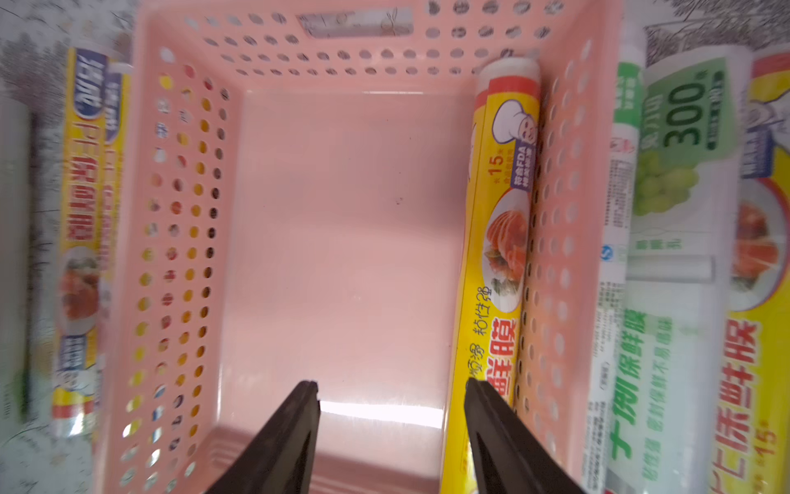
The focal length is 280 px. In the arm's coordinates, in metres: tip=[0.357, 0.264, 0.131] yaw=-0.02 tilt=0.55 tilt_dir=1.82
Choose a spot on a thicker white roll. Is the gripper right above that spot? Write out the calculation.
Thicker white roll: pixel (679, 192)
Spot straight below the gripper: (417, 324)
Gap right in the picture ~ 0.142 m
Gap up in the picture ~ 0.079 m
Picture right, in the arm's axes = (cos(yaw), sin(yaw)) = (cos(-0.02), sin(-0.02)) = (1.000, -0.020)
Picture up, in the arm's axes = (-sin(yaw), cos(yaw)) = (0.020, 1.000)
Move = gap right * picture right + gap up * picture up = 0.142 * (1.000, -0.020) + 0.079 * (0.020, 1.000) = (0.144, 0.076) m
New position = tip + move = (0.357, 0.264) + (0.144, 0.076) = (0.501, 0.340) m
Distance to move = sqrt(0.144**2 + 0.076**2) = 0.163 m
Lined up (within 0.02 m)? 0.163 >= 0.02, so no
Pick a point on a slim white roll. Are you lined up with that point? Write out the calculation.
Slim white roll: pixel (615, 256)
Spot straight below the gripper: (417, 324)
Gap right in the picture ~ 0.111 m
Gap up in the picture ~ 0.047 m
Picture right, in the arm's axes = (cos(yaw), sin(yaw)) = (cos(-0.02), sin(-0.02)) = (1.000, -0.020)
Picture up, in the arm's axes = (-sin(yaw), cos(yaw)) = (0.020, 1.000)
Move = gap right * picture right + gap up * picture up = 0.111 * (1.000, -0.020) + 0.047 * (0.020, 1.000) = (0.112, 0.045) m
New position = tip + move = (0.357, 0.264) + (0.112, 0.045) = (0.469, 0.309) m
Distance to move = sqrt(0.112**2 + 0.045**2) = 0.121 m
Lined up (within 0.02 m)? 0.121 >= 0.02, so no
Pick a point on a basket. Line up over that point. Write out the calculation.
Basket: pixel (179, 256)
Spot straight below the gripper: (417, 324)
Gap right in the picture ~ -0.168 m
Gap up in the picture ~ 0.048 m
Picture right, in the arm's axes = (cos(yaw), sin(yaw)) = (cos(-0.02), sin(-0.02)) = (1.000, -0.020)
Picture up, in the arm's axes = (-sin(yaw), cos(yaw)) = (0.020, 1.000)
Move = gap right * picture right + gap up * picture up = -0.168 * (1.000, -0.020) + 0.048 * (0.020, 1.000) = (-0.167, 0.051) m
New position = tip + move = (0.357, 0.264) + (-0.167, 0.051) = (0.190, 0.315) m
Distance to move = sqrt((-0.167)**2 + 0.051**2) = 0.175 m
Lined up to begin with (within 0.02 m)? 0.175 >= 0.02, so no
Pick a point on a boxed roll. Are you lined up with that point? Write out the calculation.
Boxed roll: pixel (495, 256)
Spot straight below the gripper: (417, 324)
Gap right in the picture ~ 0.051 m
Gap up in the picture ~ 0.047 m
Picture right, in the arm's axes = (cos(yaw), sin(yaw)) = (cos(-0.02), sin(-0.02)) = (1.000, -0.020)
Picture up, in the arm's axes = (-sin(yaw), cos(yaw)) = (0.020, 1.000)
Move = gap right * picture right + gap up * picture up = 0.051 * (1.000, -0.020) + 0.047 * (0.020, 1.000) = (0.052, 0.046) m
New position = tip + move = (0.357, 0.264) + (0.052, 0.046) = (0.409, 0.310) m
Distance to move = sqrt(0.052**2 + 0.046**2) = 0.069 m
Lined up (within 0.02 m)? 0.069 >= 0.02, so no
